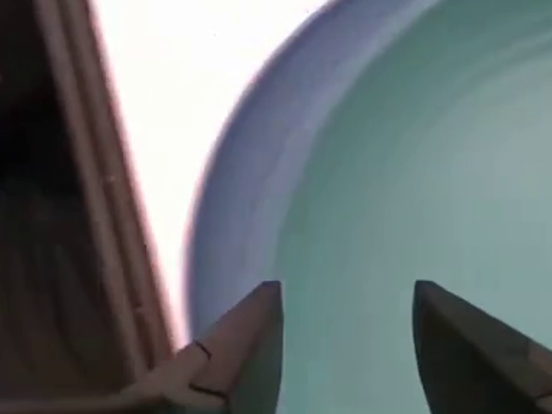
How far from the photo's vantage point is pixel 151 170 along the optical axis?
0.679 feet

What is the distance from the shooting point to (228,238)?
0.202 meters

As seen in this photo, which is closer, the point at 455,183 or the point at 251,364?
the point at 251,364

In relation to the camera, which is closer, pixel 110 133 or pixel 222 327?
pixel 222 327

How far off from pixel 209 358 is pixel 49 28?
0.642 feet

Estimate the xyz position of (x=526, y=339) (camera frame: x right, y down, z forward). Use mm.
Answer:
(40, 21, 71)

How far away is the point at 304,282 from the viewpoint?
0.642 ft

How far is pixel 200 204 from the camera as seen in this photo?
0.667ft

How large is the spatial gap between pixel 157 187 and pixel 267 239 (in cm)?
5.3

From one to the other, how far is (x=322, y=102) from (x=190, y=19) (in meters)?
0.066

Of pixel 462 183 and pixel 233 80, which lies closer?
pixel 462 183

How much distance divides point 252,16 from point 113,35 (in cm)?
6.1

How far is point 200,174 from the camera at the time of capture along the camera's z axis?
0.203 metres

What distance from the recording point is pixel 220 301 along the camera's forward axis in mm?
204

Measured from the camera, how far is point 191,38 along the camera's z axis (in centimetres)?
20.3

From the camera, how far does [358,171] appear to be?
18.7 centimetres

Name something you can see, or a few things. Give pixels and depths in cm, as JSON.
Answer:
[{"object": "teal-green plate", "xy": [541, 155], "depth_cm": 16.7}]

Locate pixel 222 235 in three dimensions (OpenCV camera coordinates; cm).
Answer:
(-2.2, 1.2, 20.2)
